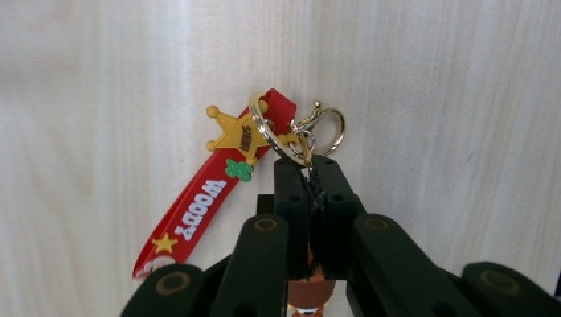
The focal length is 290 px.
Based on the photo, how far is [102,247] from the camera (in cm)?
14.5

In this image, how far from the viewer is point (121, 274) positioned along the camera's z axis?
0.149 meters

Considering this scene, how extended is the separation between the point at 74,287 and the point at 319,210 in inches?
5.82

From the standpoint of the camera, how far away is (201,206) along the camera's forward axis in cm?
13.2

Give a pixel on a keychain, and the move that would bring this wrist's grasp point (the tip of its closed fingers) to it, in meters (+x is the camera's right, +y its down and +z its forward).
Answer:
(199, 211), offset (-0.047, 0.017, 0.019)

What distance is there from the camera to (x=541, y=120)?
0.429 ft

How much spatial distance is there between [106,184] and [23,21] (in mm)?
77

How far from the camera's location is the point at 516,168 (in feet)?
0.445

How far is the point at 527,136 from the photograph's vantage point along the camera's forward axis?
0.132m

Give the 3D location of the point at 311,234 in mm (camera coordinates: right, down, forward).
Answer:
(9, 22, 85)

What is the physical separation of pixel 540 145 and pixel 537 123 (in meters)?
0.011

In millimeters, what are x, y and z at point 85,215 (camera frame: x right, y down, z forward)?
(-97, 28, 142)

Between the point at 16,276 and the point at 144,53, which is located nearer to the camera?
the point at 144,53

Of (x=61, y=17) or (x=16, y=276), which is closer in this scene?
(x=61, y=17)

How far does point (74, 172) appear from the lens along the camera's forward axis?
137 millimetres

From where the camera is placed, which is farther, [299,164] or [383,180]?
[383,180]

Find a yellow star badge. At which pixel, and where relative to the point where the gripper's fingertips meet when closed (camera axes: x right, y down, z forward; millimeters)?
(236,135), offset (-29, -18, 11)

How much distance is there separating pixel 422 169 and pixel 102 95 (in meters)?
0.151

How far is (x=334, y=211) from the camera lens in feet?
0.259
